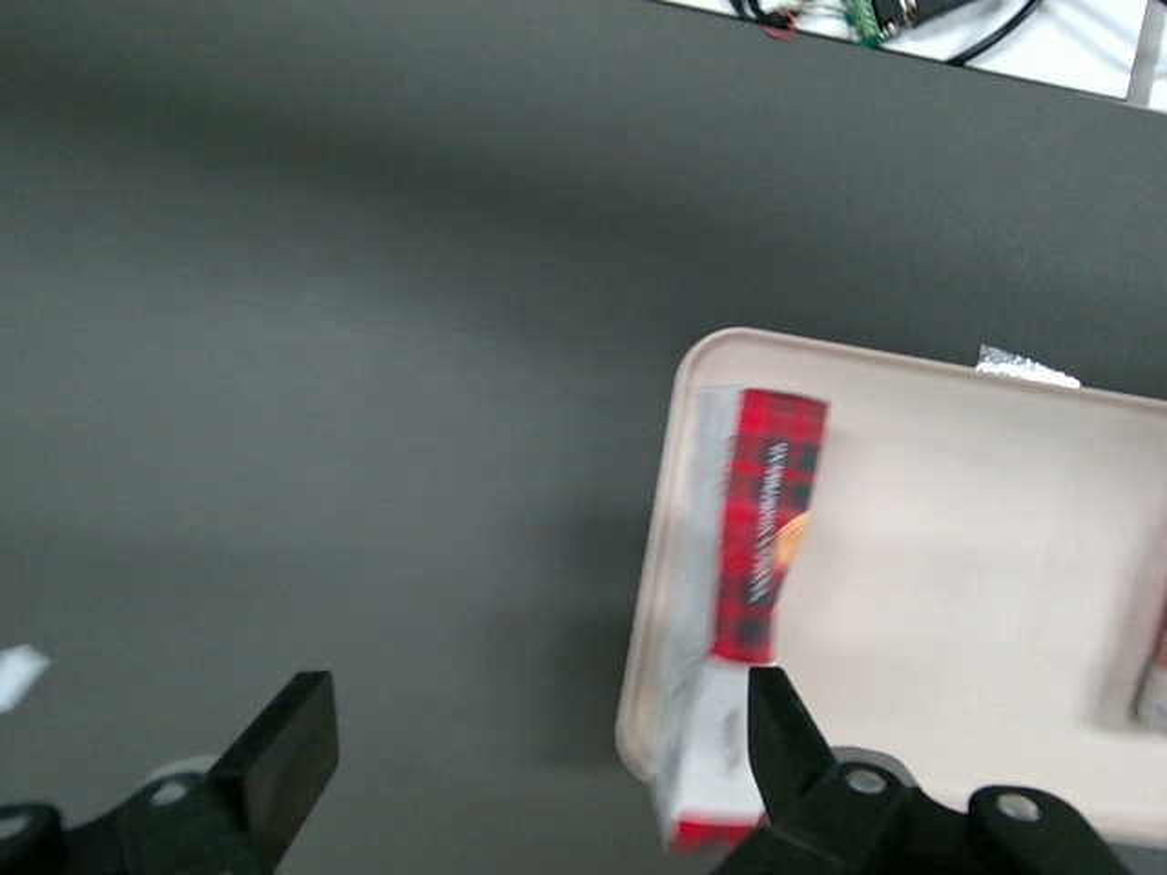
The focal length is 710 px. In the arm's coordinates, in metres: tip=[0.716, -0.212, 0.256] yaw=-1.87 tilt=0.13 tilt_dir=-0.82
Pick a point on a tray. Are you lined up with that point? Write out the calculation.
Tray: at (949, 547)
Spot straight below the gripper: (536, 516)
Gap right in the picture: about 0.249 m
Gap up in the picture: about -0.025 m
Picture right, in the arm's axes = (cos(yaw), sin(yaw)) = (cos(-1.87), sin(-1.87)) = (-0.295, -0.956)
Picture up, in the arm's axes = (-sin(yaw), cos(yaw)) = (0.956, -0.295)
Move = gap right * picture right + gap up * picture up = 0.249 * (-0.295, -0.956) + (-0.025) * (0.956, -0.295) = (-0.097, -0.231) m
Goal = tip + move = (0.716, -0.212) + (-0.097, -0.231) = (0.619, -0.443) m
Distance to move = sqrt((-0.097)^2 + (-0.231)^2) = 0.251 m
Lined up (within 0.02 m)? 0.251 >= 0.02, so no
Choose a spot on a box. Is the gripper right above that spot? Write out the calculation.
Box: at (748, 602)
Spot straight below the gripper: (536, 516)
Gap right in the picture: about 0.091 m
Gap up in the picture: about -0.022 m
Picture right, in the arm's axes = (cos(yaw), sin(yaw)) = (cos(-1.87), sin(-1.87)) = (-0.295, -0.956)
Picture up, in the arm's axes = (-sin(yaw), cos(yaw)) = (0.956, -0.295)
Move = gap right * picture right + gap up * picture up = 0.091 * (-0.295, -0.956) + (-0.022) * (0.956, -0.295) = (-0.048, -0.081) m
Goal = tip + move = (0.716, -0.212) + (-0.048, -0.081) = (0.668, -0.293) m
Distance to move = sqrt((-0.048)^2 + (-0.081)^2) = 0.094 m
Lined up (within 0.02 m)? 0.094 >= 0.02, so no
